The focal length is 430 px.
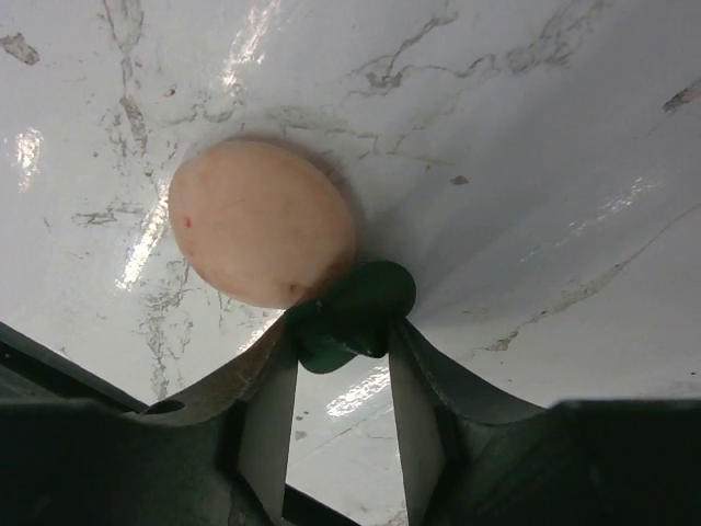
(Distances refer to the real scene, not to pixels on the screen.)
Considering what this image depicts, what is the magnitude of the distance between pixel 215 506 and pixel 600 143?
0.112 metres

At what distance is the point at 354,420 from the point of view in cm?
19.0

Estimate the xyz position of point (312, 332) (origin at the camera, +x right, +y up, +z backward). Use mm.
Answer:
(-11, -21, -131)

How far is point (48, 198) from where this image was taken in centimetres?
15.0

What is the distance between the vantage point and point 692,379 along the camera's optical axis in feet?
0.459

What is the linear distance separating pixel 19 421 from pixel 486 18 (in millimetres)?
107

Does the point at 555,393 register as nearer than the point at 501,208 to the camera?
No

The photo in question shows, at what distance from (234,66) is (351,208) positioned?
0.162 feet

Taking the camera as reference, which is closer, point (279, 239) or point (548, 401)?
point (279, 239)

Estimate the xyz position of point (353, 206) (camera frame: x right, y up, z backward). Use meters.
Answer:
(0.001, 0.017, -0.128)

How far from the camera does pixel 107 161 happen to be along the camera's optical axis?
13.6 cm

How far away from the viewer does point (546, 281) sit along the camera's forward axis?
0.129 m

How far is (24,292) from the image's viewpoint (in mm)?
184

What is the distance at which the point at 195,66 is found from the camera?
113 millimetres

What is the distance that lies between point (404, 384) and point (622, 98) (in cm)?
8.4

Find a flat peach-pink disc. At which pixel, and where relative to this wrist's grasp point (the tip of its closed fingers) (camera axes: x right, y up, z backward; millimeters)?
(261,235), offset (-23, 29, 26)

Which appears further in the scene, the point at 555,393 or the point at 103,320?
the point at 103,320

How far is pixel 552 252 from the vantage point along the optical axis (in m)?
0.123
